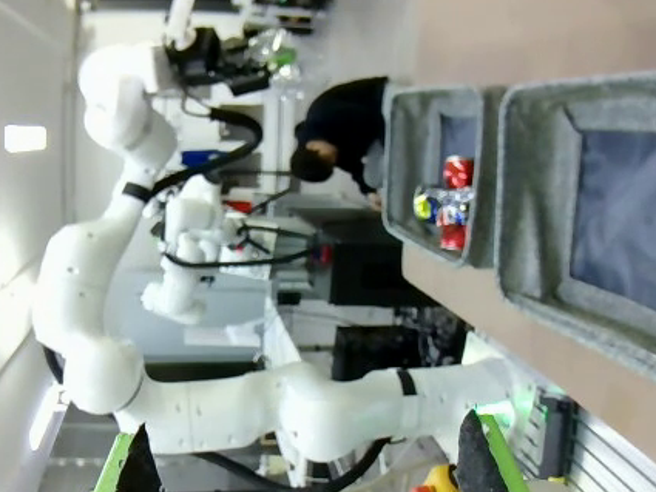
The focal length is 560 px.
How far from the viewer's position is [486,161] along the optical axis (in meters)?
0.630

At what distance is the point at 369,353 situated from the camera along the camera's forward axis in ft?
9.763

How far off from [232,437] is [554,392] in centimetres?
48.9

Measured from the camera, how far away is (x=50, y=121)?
4.615 meters

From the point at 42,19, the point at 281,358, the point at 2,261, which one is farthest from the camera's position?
the point at 42,19

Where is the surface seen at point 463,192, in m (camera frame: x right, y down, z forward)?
(0.173, -0.070, 0.709)

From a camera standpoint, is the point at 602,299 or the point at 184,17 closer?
the point at 602,299

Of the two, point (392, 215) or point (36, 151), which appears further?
point (36, 151)

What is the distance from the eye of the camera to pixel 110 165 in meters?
5.563

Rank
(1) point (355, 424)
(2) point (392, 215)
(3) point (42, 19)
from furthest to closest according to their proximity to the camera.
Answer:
(3) point (42, 19) → (2) point (392, 215) → (1) point (355, 424)

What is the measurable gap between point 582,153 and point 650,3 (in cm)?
17.5

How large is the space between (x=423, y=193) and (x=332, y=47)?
4.468 m

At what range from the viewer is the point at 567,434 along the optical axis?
74.3 cm

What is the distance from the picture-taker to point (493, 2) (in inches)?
28.07

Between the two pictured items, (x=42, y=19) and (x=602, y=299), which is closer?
(x=602, y=299)

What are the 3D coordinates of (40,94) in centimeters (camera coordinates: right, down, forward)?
(-239.3, -132.6, 428.5)

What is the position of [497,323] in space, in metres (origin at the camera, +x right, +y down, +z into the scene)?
(0.225, 0.098, 0.723)

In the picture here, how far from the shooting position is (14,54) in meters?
3.575

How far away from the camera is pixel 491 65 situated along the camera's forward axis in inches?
28.77

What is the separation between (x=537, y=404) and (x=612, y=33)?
1.868ft

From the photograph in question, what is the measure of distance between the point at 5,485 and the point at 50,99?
10.840 ft

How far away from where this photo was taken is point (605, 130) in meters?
0.510

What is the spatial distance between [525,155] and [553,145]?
0.035 m
